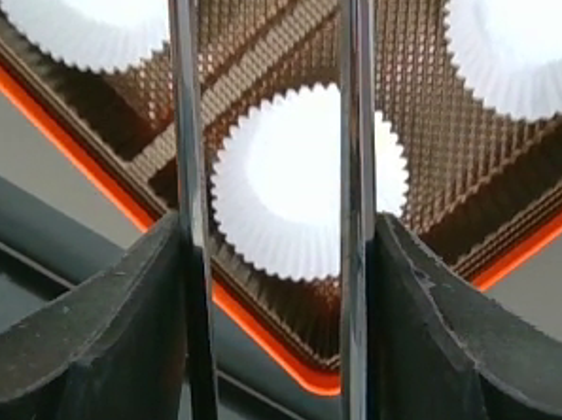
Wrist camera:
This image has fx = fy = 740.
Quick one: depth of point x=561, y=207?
9.7 in
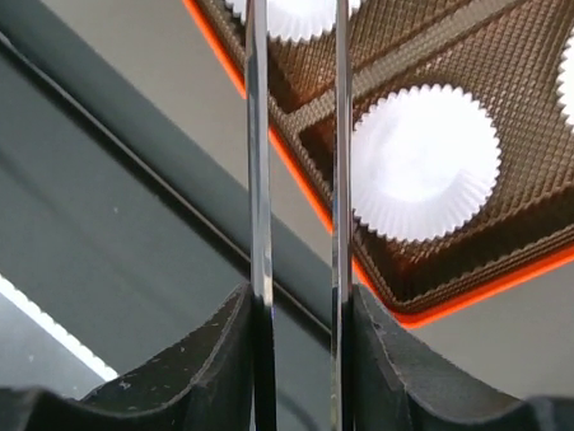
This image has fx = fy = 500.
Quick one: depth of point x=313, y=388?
12.2 in
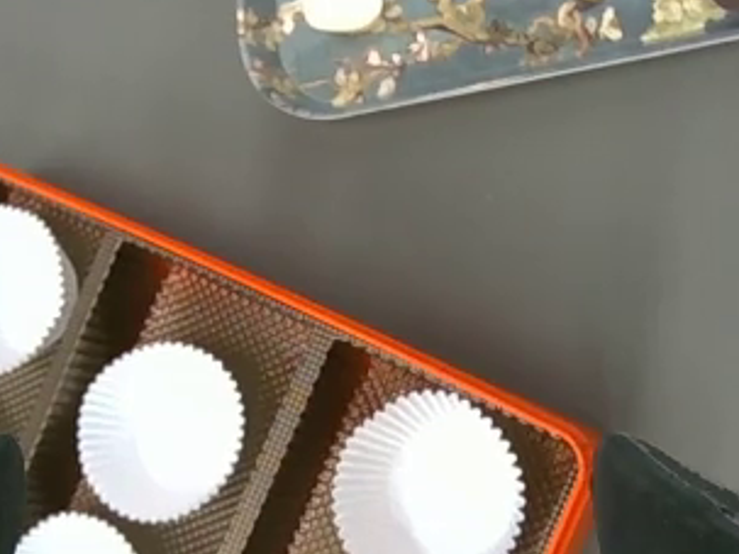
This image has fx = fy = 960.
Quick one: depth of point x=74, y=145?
18.0 in
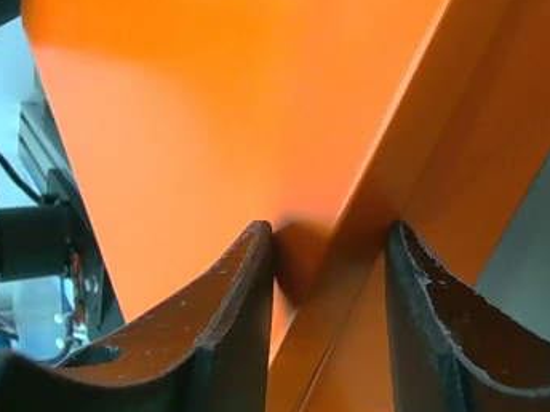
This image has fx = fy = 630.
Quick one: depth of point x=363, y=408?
7.4 in
